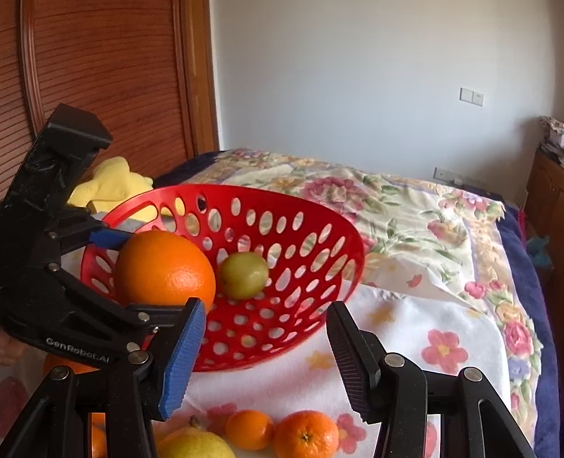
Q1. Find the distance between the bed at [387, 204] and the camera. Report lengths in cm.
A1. 102.6 centimeters.

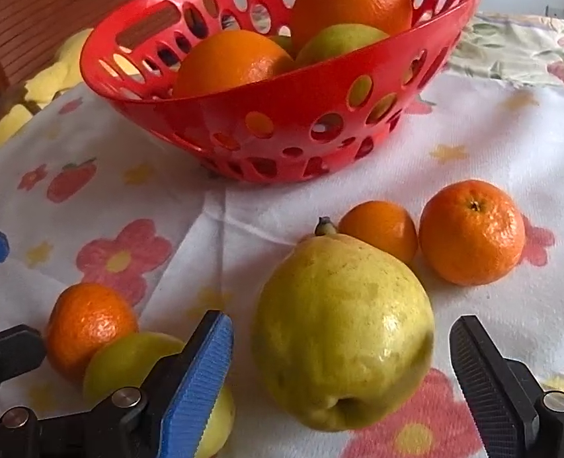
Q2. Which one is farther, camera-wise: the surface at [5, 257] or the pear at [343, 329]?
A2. The surface at [5, 257].

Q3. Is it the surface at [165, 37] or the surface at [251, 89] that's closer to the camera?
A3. The surface at [251, 89].

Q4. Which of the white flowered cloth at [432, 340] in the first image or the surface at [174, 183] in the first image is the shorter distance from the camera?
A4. The white flowered cloth at [432, 340] in the first image.

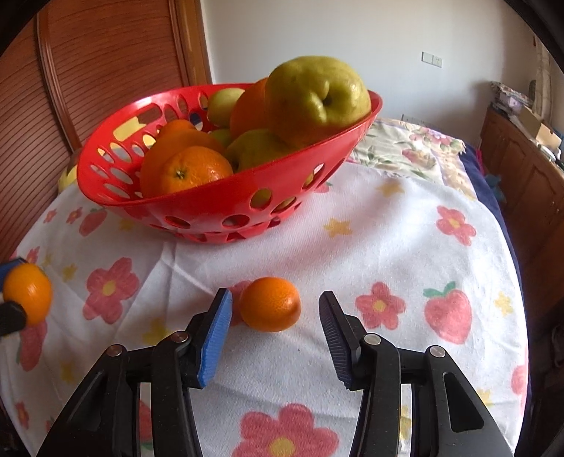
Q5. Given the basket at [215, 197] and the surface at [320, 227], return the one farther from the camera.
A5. The surface at [320, 227].

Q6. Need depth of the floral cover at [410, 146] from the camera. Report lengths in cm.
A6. 85.2 centimeters.

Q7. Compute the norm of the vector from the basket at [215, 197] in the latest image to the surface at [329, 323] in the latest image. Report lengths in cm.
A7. 7.5 centimeters.

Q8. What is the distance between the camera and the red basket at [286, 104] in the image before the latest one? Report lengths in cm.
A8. 15.0 centimeters.

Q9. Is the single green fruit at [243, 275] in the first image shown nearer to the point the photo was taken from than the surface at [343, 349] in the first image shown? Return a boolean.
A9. False

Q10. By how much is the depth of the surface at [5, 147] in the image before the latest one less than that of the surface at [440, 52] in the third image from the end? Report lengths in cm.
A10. 91.3 centimeters.

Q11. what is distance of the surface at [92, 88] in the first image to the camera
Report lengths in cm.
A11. 69.8 centimeters.

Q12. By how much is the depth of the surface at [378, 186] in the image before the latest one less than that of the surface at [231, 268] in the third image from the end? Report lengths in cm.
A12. 5.9 centimeters.

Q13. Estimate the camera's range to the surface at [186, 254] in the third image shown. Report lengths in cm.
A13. 17.2 centimeters.

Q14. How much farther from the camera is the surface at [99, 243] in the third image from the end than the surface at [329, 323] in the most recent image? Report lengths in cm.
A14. 9.2 centimeters.

